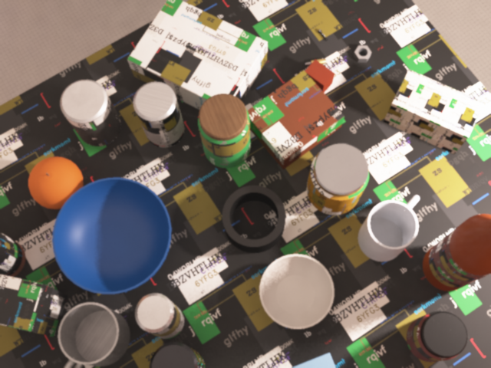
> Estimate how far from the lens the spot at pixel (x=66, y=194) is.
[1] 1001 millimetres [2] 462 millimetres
[1] 1001 millimetres
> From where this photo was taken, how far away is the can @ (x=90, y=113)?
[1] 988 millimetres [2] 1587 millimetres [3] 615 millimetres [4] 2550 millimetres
[1] 988 millimetres
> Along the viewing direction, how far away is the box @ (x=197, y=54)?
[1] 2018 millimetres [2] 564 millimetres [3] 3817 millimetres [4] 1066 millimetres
[4] 1066 millimetres
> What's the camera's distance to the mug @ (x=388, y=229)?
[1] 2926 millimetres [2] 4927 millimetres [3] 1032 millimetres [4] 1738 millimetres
[3] 1032 millimetres
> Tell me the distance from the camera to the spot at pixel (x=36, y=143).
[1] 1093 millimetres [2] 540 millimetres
[1] 1093 millimetres
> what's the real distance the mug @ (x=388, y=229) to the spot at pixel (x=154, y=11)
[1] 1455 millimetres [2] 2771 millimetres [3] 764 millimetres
[1] 1455 millimetres
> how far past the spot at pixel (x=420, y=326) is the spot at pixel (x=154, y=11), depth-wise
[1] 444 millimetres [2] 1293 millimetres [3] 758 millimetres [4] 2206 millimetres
[2] 1293 millimetres
